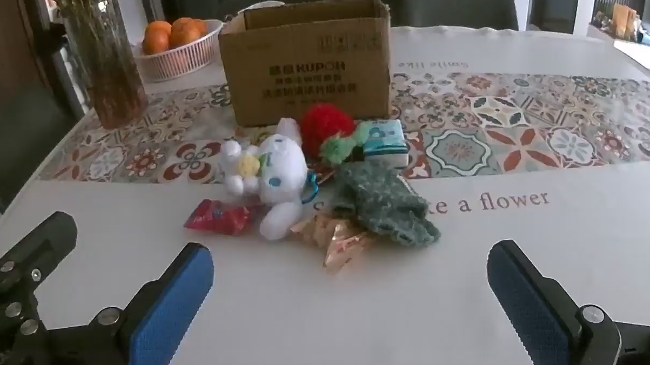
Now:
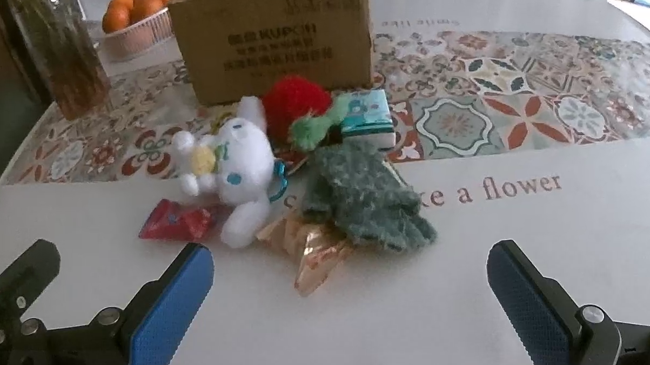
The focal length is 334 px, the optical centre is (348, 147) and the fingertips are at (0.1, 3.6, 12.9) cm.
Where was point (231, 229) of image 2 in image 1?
[270, 222]
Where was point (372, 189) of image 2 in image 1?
[389, 193]
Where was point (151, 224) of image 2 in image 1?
[196, 218]
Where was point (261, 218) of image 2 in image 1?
[295, 216]
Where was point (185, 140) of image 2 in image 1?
[233, 148]
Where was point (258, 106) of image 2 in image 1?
[294, 126]
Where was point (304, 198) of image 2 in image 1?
[332, 201]
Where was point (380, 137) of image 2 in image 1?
[395, 158]
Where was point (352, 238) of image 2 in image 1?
[371, 228]
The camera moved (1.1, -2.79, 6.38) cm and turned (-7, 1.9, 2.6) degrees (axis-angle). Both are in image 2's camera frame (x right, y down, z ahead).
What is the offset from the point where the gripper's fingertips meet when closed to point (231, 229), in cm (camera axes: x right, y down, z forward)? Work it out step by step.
Match in image 1: (270, 222)
Lens distortion: small
Without the rotation = (270, 222) rotated by (7, -1.9, -2.6) degrees = (262, 184)
Shift in y = 184 − 229 = -45 px
Pixels from centre = 184 − 147 = 37 px
Depth = (focal length × move down − pixels from centre × move ahead) ÷ shift = (334 × (-2.79) − 37 × 6.38) ÷ (-45) = (-931.86 − 236.06) ÷ (-45) = -1167.92 ÷ (-45) = 26.0 cm
Right of the camera ≈ -9.8 cm
Down from the camera ≈ 6.8 cm
Offset = (right, down, depth) − fingertips = (-9.8, 6.8, 26.0) − (0.1, 3.6, 12.9) = (-9.9, 3.2, 13.1) cm
Would closing now pinch that exact spot? no
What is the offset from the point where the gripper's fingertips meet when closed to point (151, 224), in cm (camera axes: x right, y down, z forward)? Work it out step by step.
Match in image 1: (196, 218)
Lens distortion: too large to triangulate
Depth ≈ 26.7 cm
Right of the camera ≈ -18.5 cm
Down from the camera ≈ 7.2 cm
Offset = (right, down, depth) − fingertips = (-18.5, 7.2, 26.7) − (0.1, 3.6, 12.9) = (-18.6, 3.6, 13.8) cm
Would closing now pinch that exact spot? no
